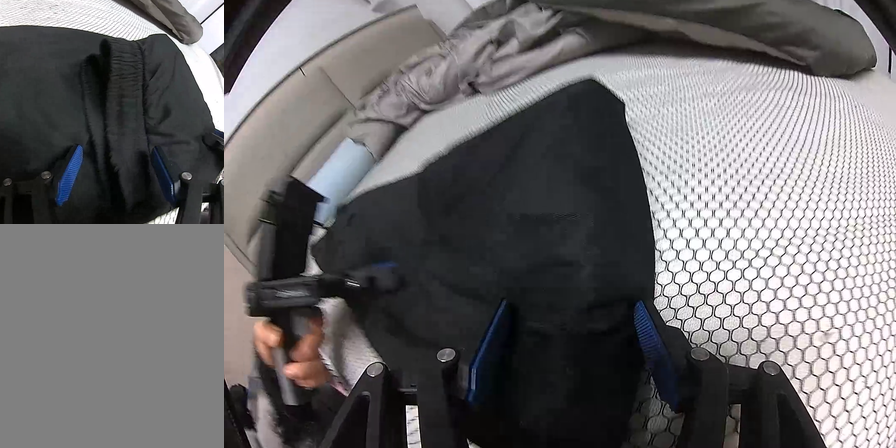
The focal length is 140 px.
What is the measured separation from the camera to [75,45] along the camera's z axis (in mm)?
177

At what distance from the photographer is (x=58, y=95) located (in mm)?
126

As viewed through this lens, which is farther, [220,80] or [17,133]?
[220,80]

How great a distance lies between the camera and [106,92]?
0.430ft

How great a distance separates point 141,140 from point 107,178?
0.150 feet

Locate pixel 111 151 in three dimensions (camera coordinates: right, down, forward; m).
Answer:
(-0.001, 0.032, 0.113)

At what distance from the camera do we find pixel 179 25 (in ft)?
1.556

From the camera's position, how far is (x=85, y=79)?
0.144 metres

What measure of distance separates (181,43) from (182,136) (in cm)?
58.6

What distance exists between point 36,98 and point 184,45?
2.206ft

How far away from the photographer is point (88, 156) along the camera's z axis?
0.111m

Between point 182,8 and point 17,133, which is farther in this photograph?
point 182,8

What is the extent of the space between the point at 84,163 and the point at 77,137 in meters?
0.021

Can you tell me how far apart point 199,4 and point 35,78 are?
2.579 m

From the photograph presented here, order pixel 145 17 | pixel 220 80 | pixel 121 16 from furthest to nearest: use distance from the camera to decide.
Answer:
pixel 220 80 → pixel 145 17 → pixel 121 16

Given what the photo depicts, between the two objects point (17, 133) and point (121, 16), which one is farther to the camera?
point (121, 16)

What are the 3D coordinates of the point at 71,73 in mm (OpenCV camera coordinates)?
(-44, -42, 145)

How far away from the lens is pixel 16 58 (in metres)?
0.129

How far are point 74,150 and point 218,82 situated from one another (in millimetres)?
783

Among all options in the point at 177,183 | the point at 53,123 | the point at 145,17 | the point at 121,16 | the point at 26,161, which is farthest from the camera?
the point at 145,17

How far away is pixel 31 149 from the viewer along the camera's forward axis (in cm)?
9.0

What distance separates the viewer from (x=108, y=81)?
13.0 centimetres

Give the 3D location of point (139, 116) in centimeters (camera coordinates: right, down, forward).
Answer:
(2.7, 0.4, 13.5)
